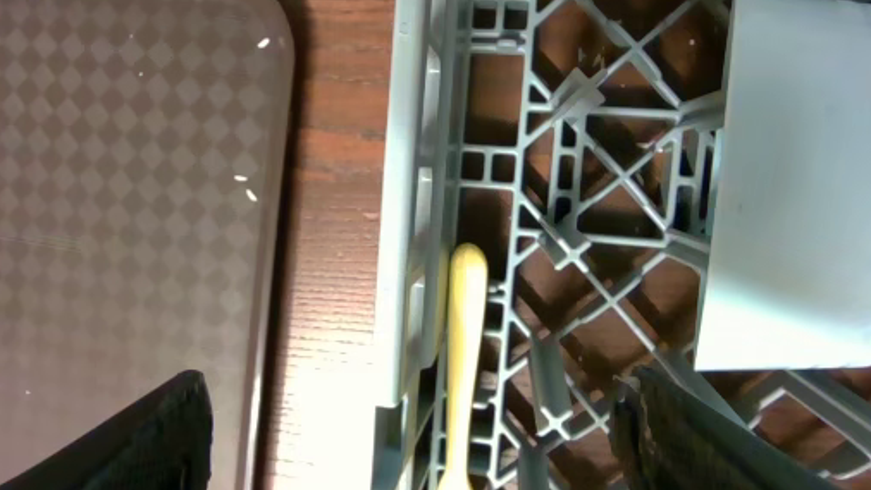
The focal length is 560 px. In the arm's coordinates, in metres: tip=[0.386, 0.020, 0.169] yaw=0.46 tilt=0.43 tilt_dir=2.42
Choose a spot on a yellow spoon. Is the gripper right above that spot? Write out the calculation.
Yellow spoon: pixel (474, 265)
Where the gripper would land: (466, 282)
Gap right in the image ≈ 0.003 m
Gap up in the image ≈ 0.009 m
Image right, in the arm's axes = (cos(yaw), sin(yaw)) = (cos(0.46), sin(0.46)) = (0.896, 0.444)
Image up, in the arm's axes = (-sin(yaw), cos(yaw)) = (-0.444, 0.896)
Move = gap right · image right + gap up · image up = 0.003 · (0.896, 0.444) + 0.009 · (-0.444, 0.896) = (-0.001, 0.009) m
Goal = tip + move = (0.386, 0.020) + (-0.001, 0.009) = (0.385, 0.029) m
Length of the move = √((-0.001)² + 0.009²) = 0.009 m
Lined up (within 0.02 m)? 0.009 < 0.02, so yes
